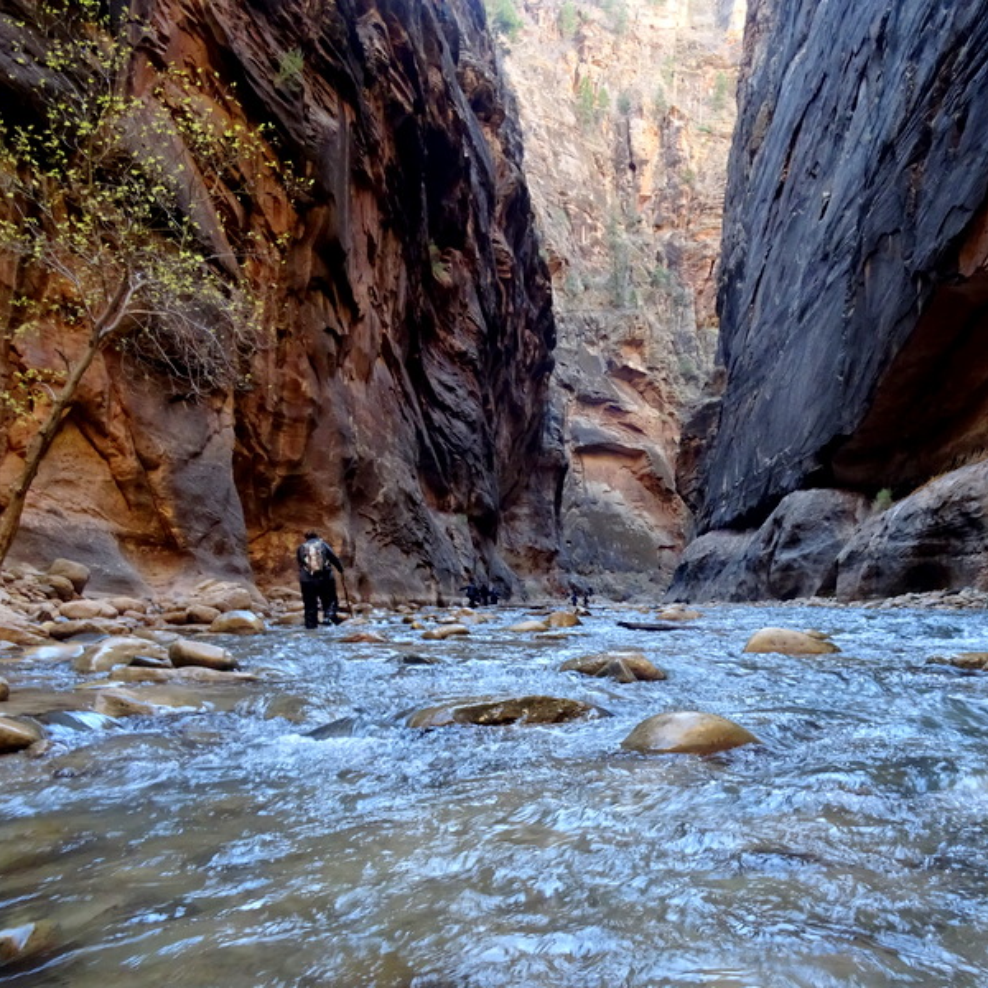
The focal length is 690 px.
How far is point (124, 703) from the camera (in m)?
3.334
